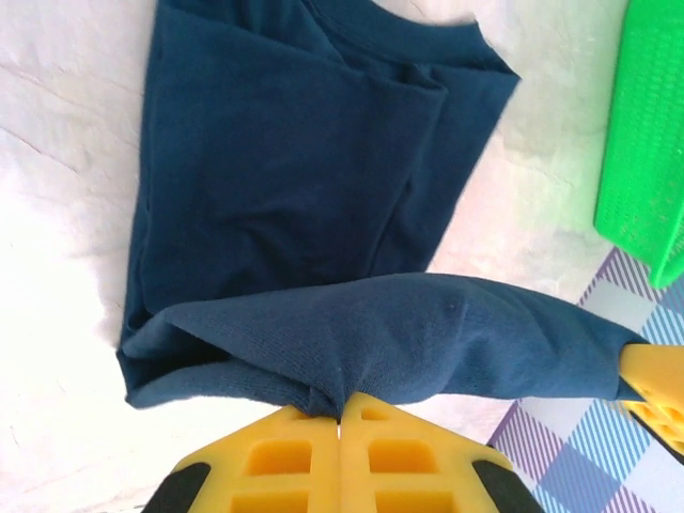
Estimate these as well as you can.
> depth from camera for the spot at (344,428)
2.9 in.
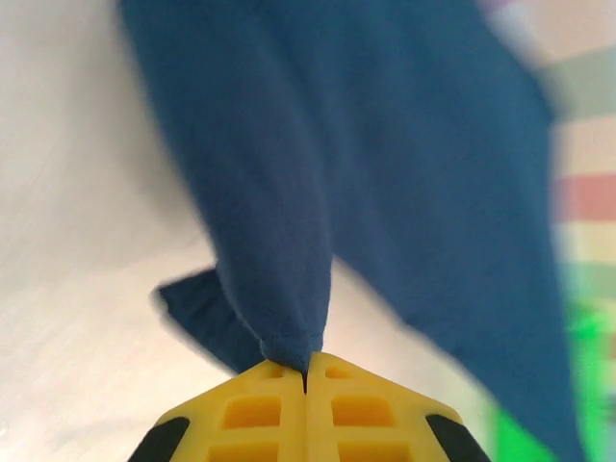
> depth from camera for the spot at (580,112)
19.6 in.
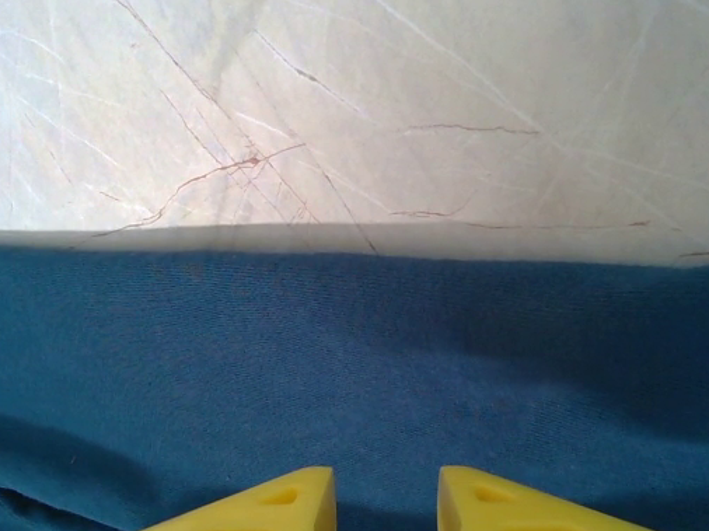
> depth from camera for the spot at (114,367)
6.7 in.
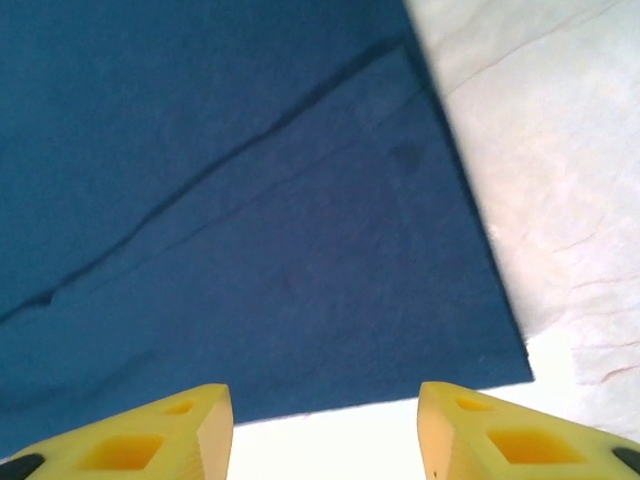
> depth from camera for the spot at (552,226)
6.3 in.
